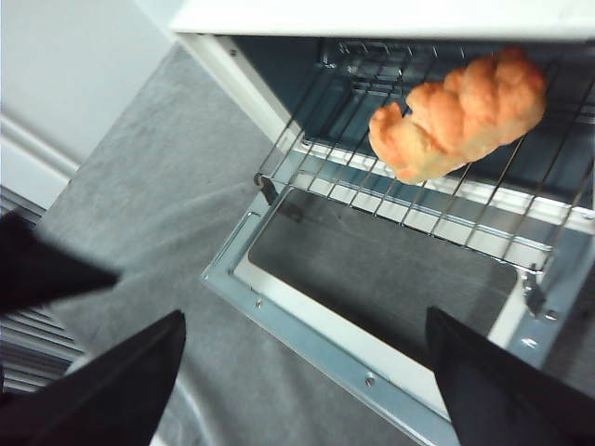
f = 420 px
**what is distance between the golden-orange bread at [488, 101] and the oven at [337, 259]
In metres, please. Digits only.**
0.196

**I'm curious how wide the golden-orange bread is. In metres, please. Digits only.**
0.053

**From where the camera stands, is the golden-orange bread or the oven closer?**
golden-orange bread

